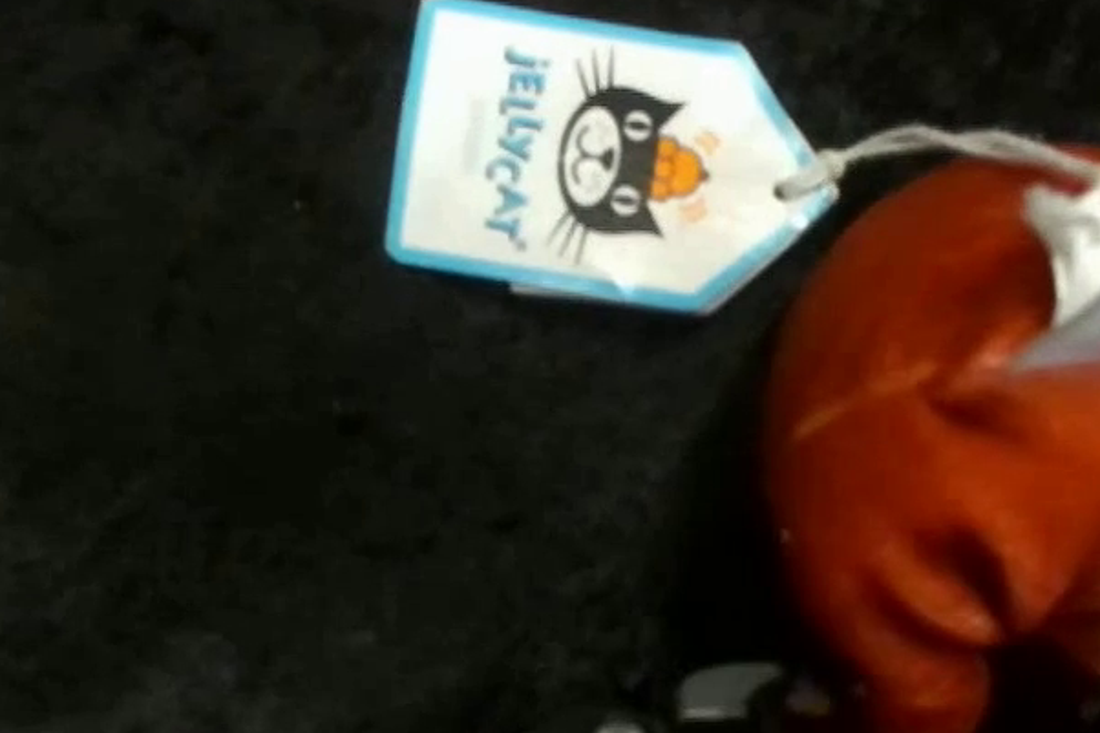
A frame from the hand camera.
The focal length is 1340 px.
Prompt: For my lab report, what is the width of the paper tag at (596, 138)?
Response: 0.035 metres

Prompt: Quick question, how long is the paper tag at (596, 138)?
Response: 0.059 metres

